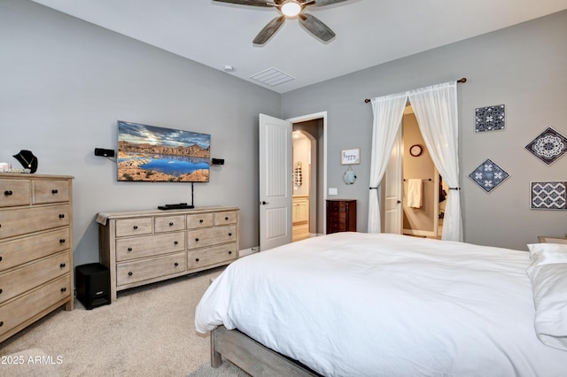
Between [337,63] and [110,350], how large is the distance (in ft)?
13.5

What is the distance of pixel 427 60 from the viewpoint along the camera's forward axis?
3.51 m

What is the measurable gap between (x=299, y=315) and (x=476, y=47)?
3.72m

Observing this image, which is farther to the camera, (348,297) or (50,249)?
(50,249)

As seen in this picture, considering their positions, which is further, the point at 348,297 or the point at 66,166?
the point at 66,166

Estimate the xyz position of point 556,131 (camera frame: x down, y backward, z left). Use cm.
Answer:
(-59, -272, -280)

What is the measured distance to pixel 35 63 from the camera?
262 cm

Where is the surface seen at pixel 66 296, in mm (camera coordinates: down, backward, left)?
(998, -2445, 1992)

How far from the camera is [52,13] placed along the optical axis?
106 inches

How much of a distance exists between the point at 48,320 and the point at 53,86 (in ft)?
7.39

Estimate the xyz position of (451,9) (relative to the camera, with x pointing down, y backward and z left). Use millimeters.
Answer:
(-1808, -2680, -1692)

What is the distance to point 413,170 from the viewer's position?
6512 millimetres

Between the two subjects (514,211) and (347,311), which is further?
(514,211)

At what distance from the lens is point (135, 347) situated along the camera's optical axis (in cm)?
195

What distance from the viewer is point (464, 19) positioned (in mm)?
2840

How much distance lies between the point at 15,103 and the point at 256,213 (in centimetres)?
330

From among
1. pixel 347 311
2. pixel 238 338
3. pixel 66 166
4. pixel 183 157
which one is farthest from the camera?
pixel 183 157

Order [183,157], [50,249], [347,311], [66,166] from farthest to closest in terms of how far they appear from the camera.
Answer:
[183,157] > [66,166] > [50,249] > [347,311]

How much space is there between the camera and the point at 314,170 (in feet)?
19.9

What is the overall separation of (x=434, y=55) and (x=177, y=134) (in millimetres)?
3550

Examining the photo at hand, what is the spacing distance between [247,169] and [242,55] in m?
1.79

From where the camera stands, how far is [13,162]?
2.48m

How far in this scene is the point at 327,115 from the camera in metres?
4.51
